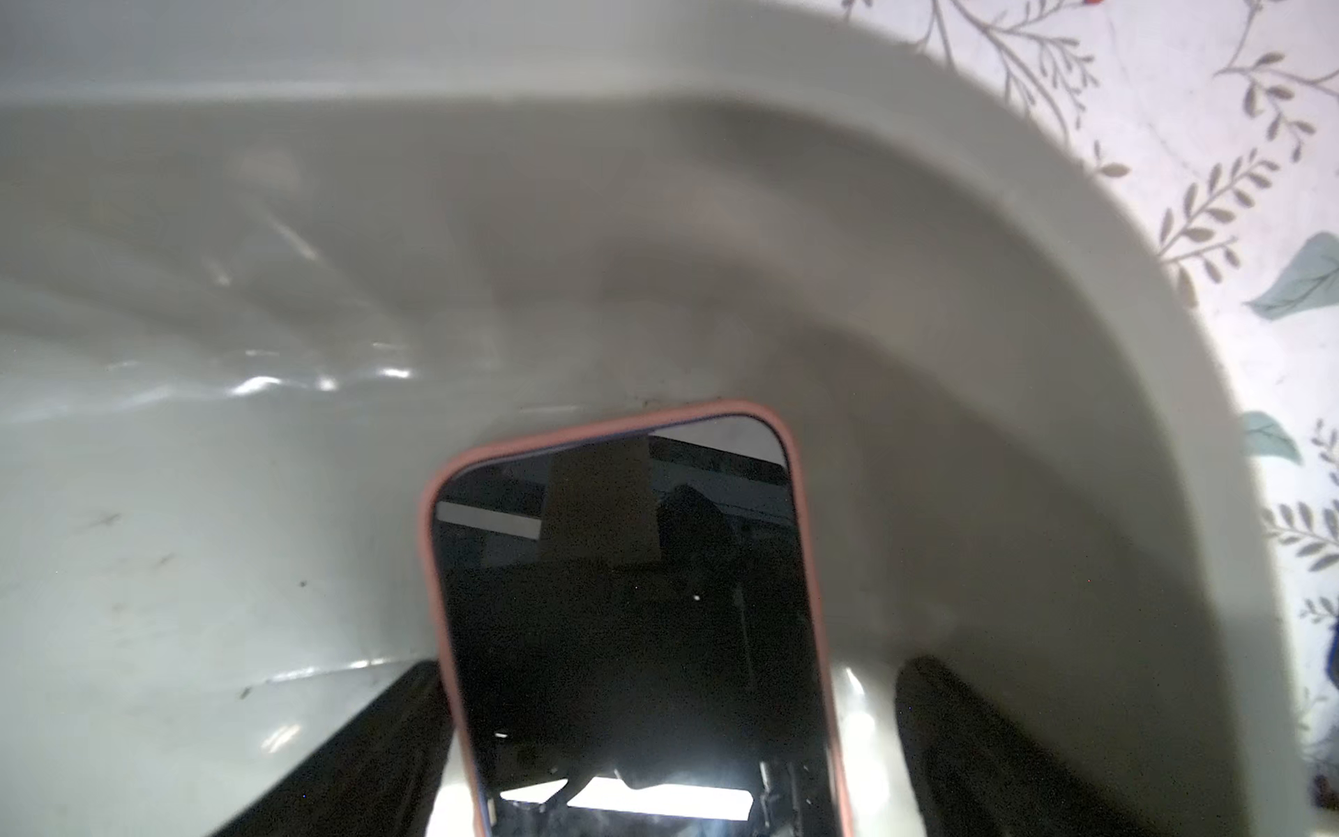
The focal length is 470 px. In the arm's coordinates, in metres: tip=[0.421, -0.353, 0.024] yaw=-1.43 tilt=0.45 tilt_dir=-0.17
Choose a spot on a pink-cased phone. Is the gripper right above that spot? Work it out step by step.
Pink-cased phone: pixel (657, 420)
Where the gripper would land: (668, 683)
Error right in the picture ≈ -0.002 m
Error up in the picture ≈ 0.051 m
Picture right, in the arm's axes = (cos(yaw), sin(yaw)) = (cos(-1.43), sin(-1.43)) = (0.140, -0.990)
Picture up, in the arm's axes = (-sin(yaw), cos(yaw)) = (0.990, 0.140)
Move = error right × picture right + error up × picture up = -0.002 × (0.140, -0.990) + 0.051 × (0.990, 0.140) = (0.050, 0.009) m
Target = tip + move = (0.421, -0.353) + (0.050, 0.009) = (0.471, -0.344) m
Distance to move = √(0.050² + 0.009²) = 0.051 m
Lined up (within 0.02 m)? 0.051 ≥ 0.02, so no
